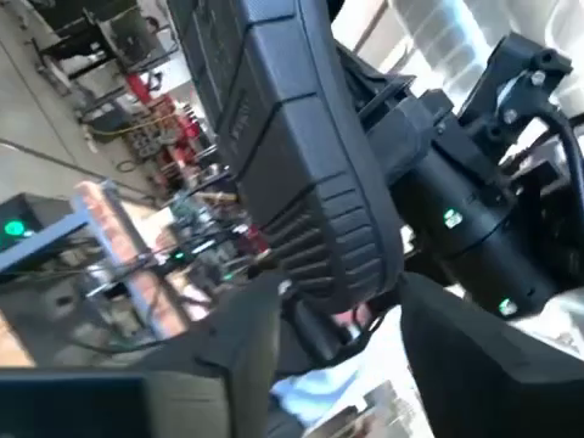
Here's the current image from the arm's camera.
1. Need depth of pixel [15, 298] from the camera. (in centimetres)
186
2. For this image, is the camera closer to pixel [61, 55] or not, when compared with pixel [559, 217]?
no
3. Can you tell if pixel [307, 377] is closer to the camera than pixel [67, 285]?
yes
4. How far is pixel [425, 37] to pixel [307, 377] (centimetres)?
245
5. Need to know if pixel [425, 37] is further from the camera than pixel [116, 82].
no
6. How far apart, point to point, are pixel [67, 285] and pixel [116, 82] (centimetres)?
340
